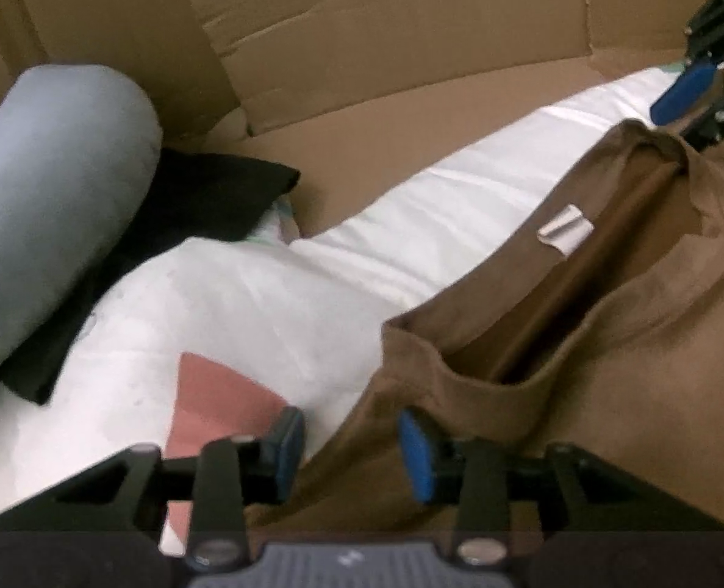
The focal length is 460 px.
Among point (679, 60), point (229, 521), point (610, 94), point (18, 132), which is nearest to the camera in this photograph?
point (229, 521)

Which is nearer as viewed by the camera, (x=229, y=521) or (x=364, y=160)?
(x=229, y=521)

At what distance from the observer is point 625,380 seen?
0.462 ft

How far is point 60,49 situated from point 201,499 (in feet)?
0.950

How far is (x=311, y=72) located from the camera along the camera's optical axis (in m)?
0.297

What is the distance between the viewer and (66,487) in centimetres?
6.6

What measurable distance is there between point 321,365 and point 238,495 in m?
0.089

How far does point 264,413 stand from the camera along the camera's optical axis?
14.0 centimetres

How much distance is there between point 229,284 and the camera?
6.50 inches

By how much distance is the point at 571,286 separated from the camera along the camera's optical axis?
154 mm

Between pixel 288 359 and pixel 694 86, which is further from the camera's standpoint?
pixel 694 86

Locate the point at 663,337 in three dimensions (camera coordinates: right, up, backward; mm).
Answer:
(115, -15, -142)

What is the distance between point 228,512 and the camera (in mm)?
67

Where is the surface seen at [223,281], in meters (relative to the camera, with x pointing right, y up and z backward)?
(-0.052, 0.005, -0.165)

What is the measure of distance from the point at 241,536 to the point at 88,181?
163 mm

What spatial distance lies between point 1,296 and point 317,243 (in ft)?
0.465

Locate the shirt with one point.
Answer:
(629, 346)

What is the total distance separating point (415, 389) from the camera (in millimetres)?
145
